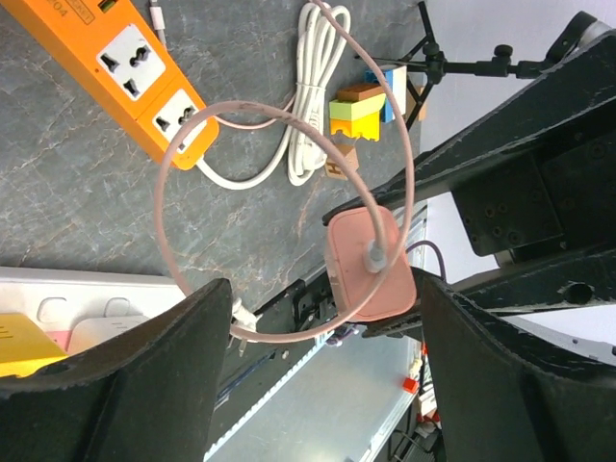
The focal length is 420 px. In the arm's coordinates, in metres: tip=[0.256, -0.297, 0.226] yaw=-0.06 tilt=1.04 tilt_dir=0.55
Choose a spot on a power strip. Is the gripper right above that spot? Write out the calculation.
Power strip: pixel (94, 34)
Going straight down, the gripper lands at: (51, 193)
Error right in the image ≈ 0.028 m
Error up in the image ≈ 0.093 m
Image right, in the arm's axes = (cos(yaw), sin(yaw)) = (cos(-0.06), sin(-0.06)) = (0.998, -0.060)
Image up, in the arm's axes = (-sin(yaw), cos(yaw)) = (0.060, 0.998)
Move = error right × image right + error up × image up = 0.028 × (0.998, -0.060) + 0.093 × (0.060, 0.998) = (0.034, 0.091) m
New position = tip + move = (0.256, -0.297) + (0.034, 0.091) = (0.290, -0.206) m
Length of the move = √(0.034² + 0.091²) = 0.097 m
Lined up (within 0.02 m)? 0.097 ≥ 0.02, so no
